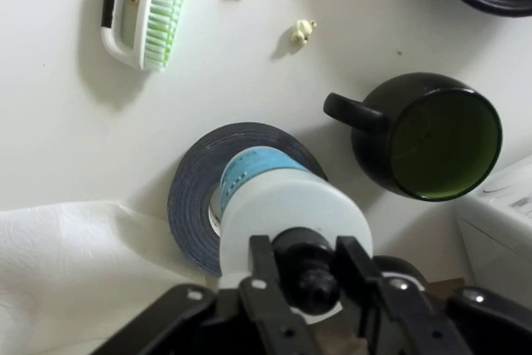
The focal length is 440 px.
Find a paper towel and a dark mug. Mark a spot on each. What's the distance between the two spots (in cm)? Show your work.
Paper towel: pixel (57, 269), depth ≈ 46.0 cm
Dark mug: pixel (433, 137), depth ≈ 41.5 cm
Offset across the image ≈ 39.4 cm
Depth offset = 46.0 - 41.5 = 4.5 cm
Total distance = sqrt(offset across the image^2 + depth offset^2) = sqrt(39.4^2 + 4.5^2) = 39.7 cm
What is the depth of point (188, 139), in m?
0.44
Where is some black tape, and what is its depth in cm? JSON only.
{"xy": [193, 206], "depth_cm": 41.5}
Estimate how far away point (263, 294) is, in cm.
12.1
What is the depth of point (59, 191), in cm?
45.9
